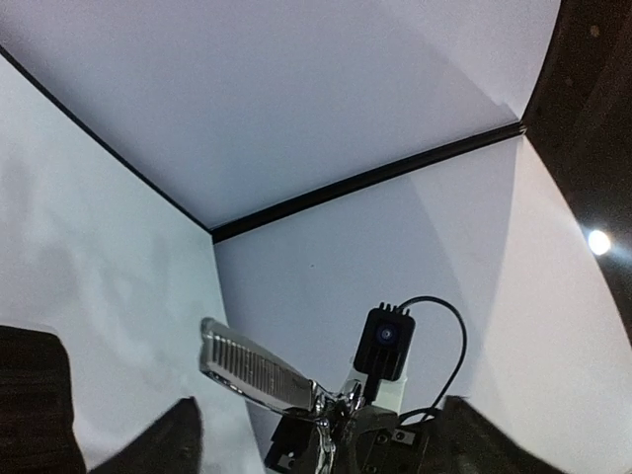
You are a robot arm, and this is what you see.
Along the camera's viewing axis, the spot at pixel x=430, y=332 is 713 millimeters out.
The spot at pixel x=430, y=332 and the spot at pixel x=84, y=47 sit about 847 millimeters from each other.
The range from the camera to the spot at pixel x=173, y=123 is 553 millimeters.
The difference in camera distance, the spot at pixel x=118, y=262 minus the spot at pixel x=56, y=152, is 82 millimeters.
